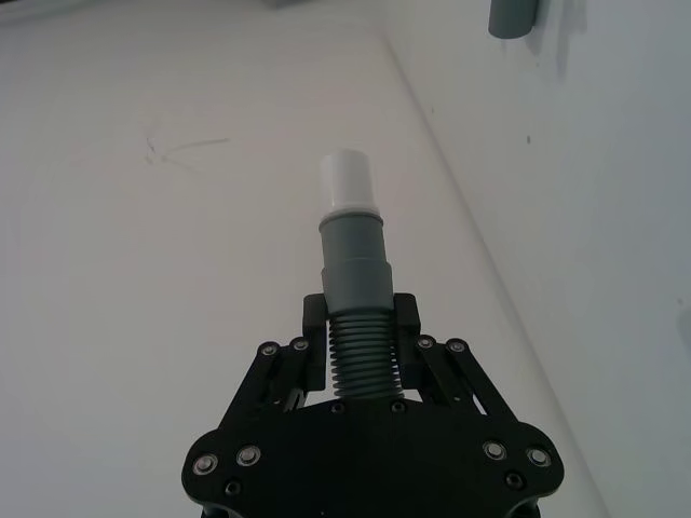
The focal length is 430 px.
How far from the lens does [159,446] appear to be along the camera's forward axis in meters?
0.390

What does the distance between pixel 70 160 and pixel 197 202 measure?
0.616 feet

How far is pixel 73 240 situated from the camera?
0.501m

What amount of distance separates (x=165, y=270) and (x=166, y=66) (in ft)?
1.080

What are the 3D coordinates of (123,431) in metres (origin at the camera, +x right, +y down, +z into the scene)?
(-0.208, 0.161, 0.397)

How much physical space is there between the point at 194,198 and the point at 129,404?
0.803 feet

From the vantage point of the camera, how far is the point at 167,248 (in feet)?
1.606

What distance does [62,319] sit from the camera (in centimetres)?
45.3

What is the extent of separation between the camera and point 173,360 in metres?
0.426

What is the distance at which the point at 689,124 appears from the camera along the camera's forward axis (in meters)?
0.186

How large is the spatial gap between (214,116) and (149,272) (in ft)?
0.779

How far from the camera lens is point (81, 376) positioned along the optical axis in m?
0.422

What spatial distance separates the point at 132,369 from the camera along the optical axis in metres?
0.424

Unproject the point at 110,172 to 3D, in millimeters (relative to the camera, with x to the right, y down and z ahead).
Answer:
(-299, -114, 539)

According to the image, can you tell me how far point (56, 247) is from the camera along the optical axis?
49.7 centimetres

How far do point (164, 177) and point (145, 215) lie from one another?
0.057 metres

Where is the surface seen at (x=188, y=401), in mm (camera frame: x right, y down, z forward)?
(-150, 135, 406)

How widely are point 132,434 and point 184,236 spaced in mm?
216
